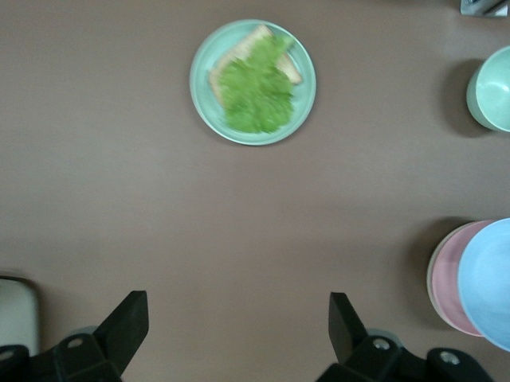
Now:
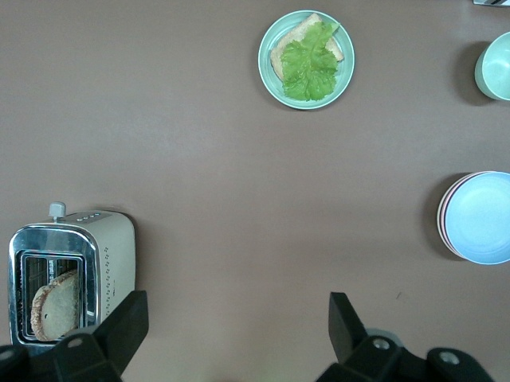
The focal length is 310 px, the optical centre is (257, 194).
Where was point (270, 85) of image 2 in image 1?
[209, 115]
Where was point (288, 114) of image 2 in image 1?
[234, 151]
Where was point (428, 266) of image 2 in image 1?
[417, 339]
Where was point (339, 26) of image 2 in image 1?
[294, 41]
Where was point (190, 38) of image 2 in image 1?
[107, 56]
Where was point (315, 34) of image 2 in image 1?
[265, 51]
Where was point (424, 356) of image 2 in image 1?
on the gripper
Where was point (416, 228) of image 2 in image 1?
[400, 292]
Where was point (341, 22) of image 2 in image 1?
[297, 36]
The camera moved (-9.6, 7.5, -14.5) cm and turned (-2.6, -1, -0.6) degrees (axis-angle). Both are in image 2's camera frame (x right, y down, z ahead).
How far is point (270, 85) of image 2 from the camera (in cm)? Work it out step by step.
In image 1: (209, 115)
Lens distortion: small
Corrected for the turn = (209, 115) rotated by (2.6, 1, 0.6) degrees = (215, 100)
Shift in x = 215 - 270 = -55 px
Pixels from centre = 215 - 257 = -42 px
Depth = (focal length · move right - pixels from centre · move ahead) / shift = (310 · (-9.6) - (-42) · (-14.5)) / (-55) = (-2976 - 609) / (-55) = -3585 / (-55) = 65.2 cm
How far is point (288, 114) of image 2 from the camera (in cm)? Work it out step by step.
In image 1: (234, 151)
Lens distortion: small
Corrected for the turn = (234, 151) rotated by (2.6, 1, 0.6) degrees = (240, 136)
Shift in x = 240 - 288 = -48 px
Pixels from centre = 240 - 257 = -17 px
Depth = (focal length · move right - pixels from centre · move ahead) / shift = (310 · (-9.6) - (-17) · (-14.5)) / (-48) = (-2976 - 246.5) / (-48) = -3222.5 / (-48) = 67.1 cm
